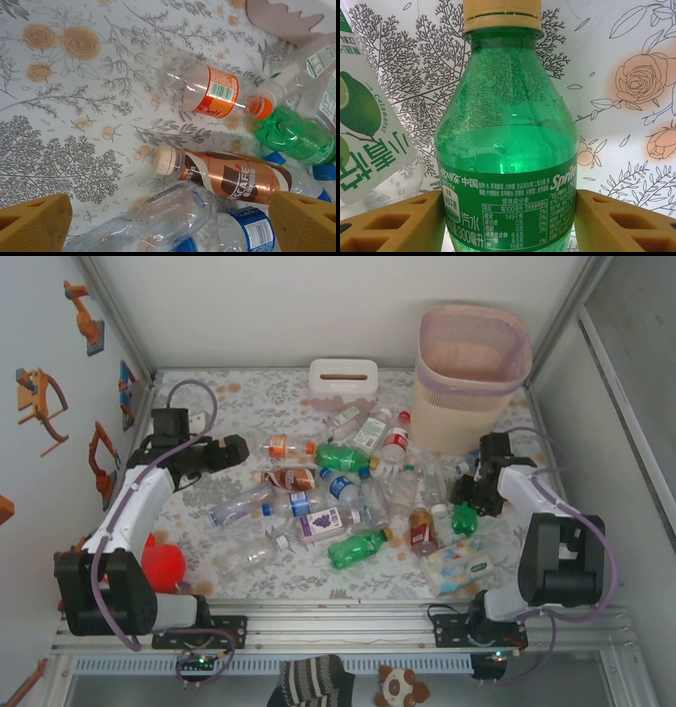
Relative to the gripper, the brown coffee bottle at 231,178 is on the right.
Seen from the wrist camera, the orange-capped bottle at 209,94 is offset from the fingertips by 4.4 centimetres right.
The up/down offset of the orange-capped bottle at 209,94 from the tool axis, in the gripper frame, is 0.6 centimetres up.
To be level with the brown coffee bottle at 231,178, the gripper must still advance 11.2 centimetres.
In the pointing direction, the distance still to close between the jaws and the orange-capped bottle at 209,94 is 14.9 centimetres.
